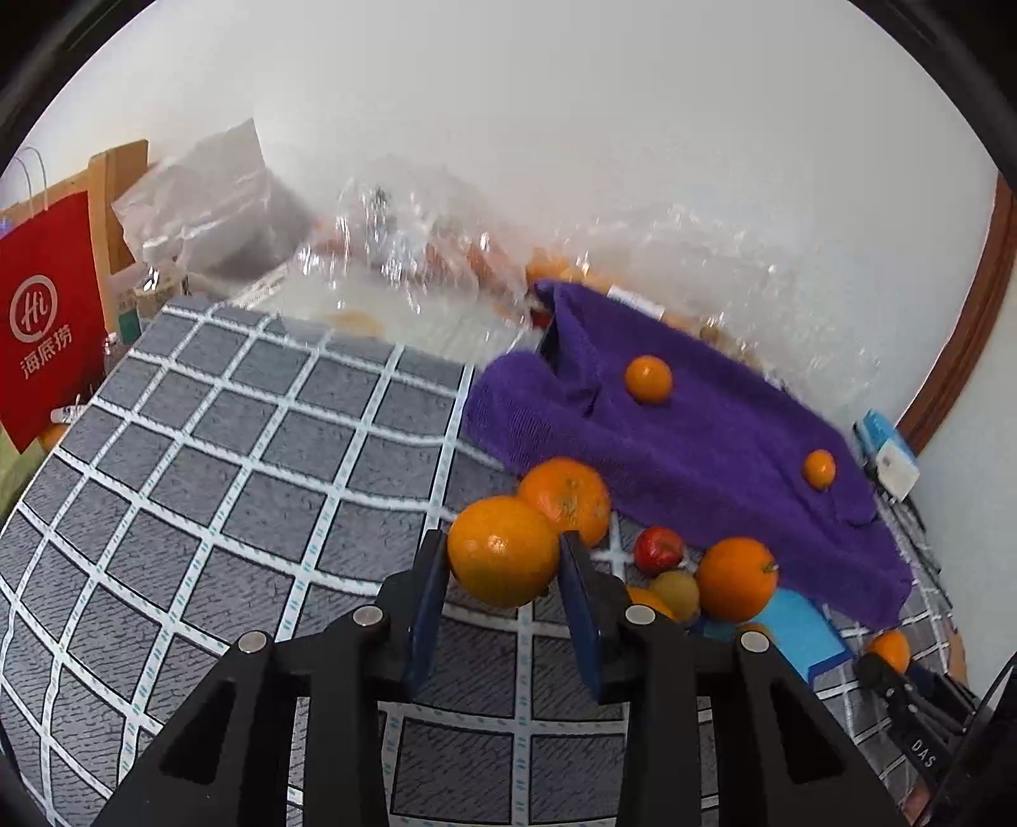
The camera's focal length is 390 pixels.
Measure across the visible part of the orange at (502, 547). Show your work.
Physical size ~ 3.3 cm
Edge pixels: (499, 608), (506, 495)
Size in pixels = sqrt((506 - 499)**2 + (608 - 495)**2) = 113 px
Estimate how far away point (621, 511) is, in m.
0.178
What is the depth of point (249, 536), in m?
0.123
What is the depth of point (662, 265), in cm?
36.0
